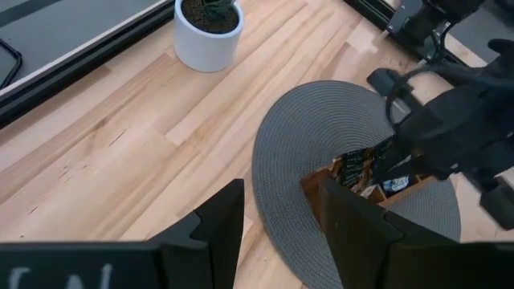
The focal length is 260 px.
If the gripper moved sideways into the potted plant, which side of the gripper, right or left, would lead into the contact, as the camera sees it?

left

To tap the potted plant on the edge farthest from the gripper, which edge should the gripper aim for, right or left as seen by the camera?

left

